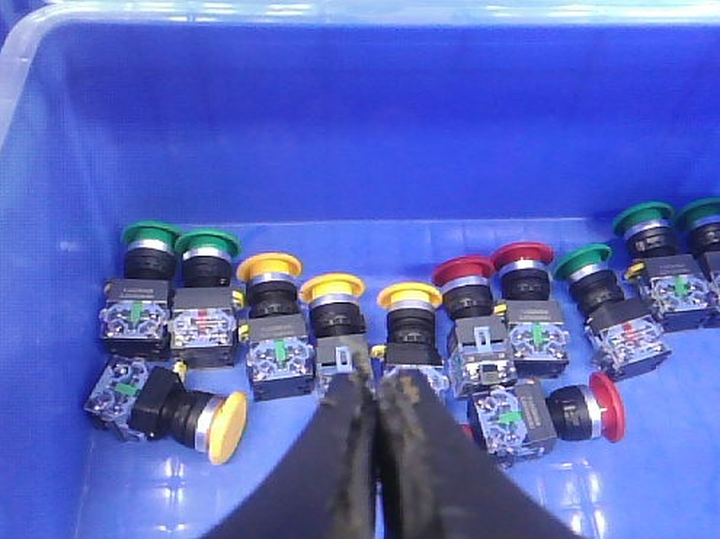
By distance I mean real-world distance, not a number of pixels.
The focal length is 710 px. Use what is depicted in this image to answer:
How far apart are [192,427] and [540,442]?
17.7 cm

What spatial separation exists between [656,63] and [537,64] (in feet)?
0.212

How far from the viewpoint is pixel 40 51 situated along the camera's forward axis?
1.074ft

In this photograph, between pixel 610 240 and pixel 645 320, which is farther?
pixel 610 240

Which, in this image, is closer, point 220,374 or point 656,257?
point 220,374

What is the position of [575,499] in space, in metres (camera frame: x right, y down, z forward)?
(0.113, 0.121, 0.380)

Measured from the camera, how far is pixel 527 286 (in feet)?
1.375

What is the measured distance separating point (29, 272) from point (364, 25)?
0.621 feet

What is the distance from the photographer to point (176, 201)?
434 millimetres

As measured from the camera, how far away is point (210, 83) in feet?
1.201

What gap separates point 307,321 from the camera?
0.412 m

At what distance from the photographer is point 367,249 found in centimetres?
45.6

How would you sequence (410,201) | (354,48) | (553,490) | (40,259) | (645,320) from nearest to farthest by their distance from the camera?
1. (40,259)
2. (354,48)
3. (553,490)
4. (645,320)
5. (410,201)

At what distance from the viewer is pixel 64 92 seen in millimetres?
349

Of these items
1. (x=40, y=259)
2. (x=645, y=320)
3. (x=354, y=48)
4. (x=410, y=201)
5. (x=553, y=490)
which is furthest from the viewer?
(x=410, y=201)

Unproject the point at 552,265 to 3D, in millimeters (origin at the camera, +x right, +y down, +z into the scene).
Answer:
(122, -3, 452)

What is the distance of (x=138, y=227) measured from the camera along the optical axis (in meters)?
0.417

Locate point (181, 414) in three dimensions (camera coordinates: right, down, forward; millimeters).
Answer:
(-90, 73, 366)

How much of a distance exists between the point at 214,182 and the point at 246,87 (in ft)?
0.246

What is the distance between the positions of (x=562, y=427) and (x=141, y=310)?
0.772 ft

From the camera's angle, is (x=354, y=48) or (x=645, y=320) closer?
(x=354, y=48)

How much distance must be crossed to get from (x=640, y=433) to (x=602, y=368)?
40 mm

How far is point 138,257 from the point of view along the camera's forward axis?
41.1cm
